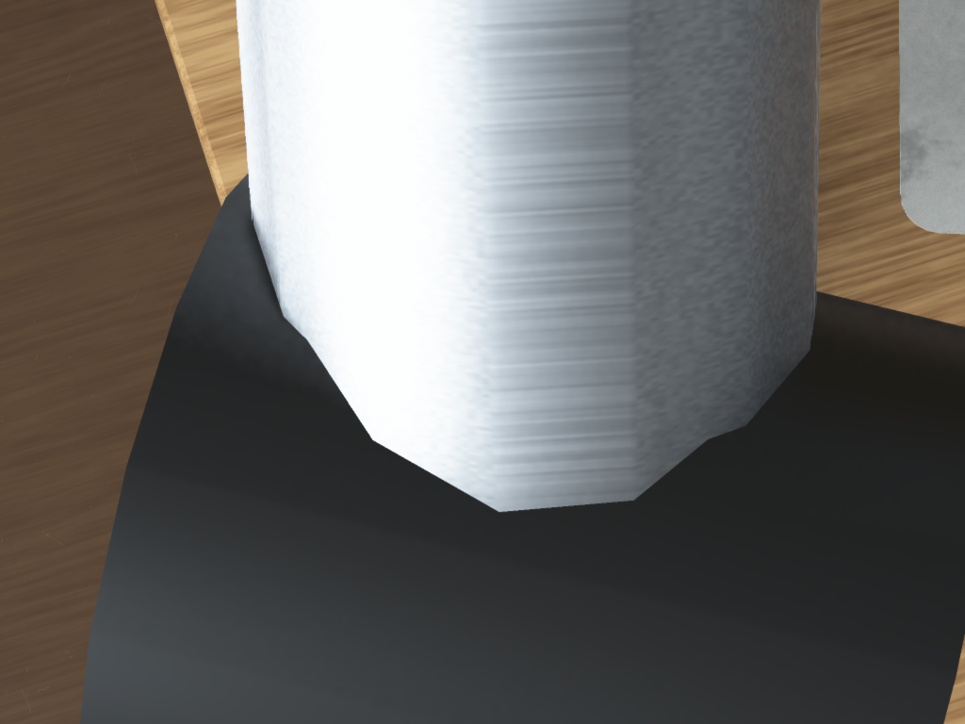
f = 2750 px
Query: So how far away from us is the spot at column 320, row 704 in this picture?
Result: 290 millimeters.
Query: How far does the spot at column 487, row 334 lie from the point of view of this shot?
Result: 280 millimeters.
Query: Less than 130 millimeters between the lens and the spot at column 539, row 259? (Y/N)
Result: N.
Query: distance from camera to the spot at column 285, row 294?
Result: 294 millimeters.
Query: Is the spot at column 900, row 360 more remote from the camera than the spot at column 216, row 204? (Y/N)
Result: N.
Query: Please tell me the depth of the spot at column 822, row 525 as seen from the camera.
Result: 287 millimeters.
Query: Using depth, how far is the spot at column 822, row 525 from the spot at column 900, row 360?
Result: 25 millimeters.
